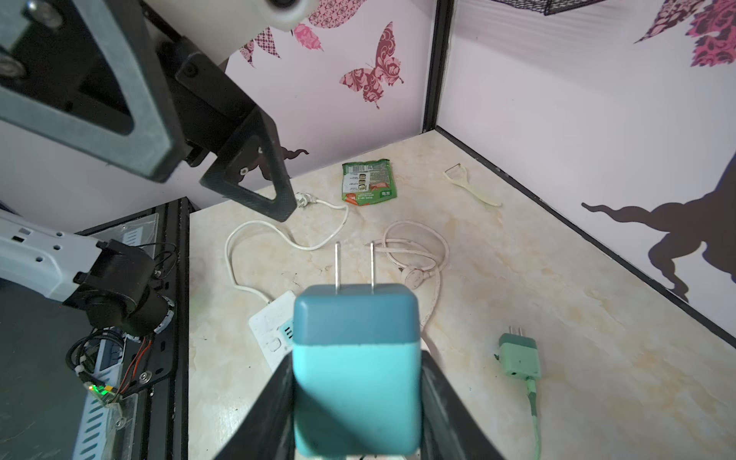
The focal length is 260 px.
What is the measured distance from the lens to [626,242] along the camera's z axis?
46.4cm

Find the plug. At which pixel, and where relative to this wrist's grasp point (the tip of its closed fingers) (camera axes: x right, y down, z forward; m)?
(357, 358), offset (0.001, -0.011, -0.016)

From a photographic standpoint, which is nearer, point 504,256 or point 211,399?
point 211,399

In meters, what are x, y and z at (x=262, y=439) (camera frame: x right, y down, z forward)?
(-0.022, 0.048, 0.060)

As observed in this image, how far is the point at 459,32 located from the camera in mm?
643

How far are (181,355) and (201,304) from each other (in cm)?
7.9

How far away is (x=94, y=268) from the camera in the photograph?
12.66 inches

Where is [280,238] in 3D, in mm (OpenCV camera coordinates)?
(-162, 38, 540)

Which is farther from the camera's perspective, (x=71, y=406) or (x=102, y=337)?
(x=102, y=337)

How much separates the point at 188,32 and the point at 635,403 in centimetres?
56.5

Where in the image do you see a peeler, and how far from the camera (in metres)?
(470, 187), 0.594 metres

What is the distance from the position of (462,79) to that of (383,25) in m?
0.242

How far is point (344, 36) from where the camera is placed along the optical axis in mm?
592

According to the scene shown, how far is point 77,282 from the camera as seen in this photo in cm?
30.3

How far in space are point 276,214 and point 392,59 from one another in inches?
25.69

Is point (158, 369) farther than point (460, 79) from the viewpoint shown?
No

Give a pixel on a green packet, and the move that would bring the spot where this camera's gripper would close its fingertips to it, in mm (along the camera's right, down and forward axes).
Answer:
[368,183], offset (28, -131, 530)

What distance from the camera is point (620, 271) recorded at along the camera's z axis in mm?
436

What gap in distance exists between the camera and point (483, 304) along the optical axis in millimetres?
415

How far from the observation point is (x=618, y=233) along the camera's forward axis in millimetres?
472
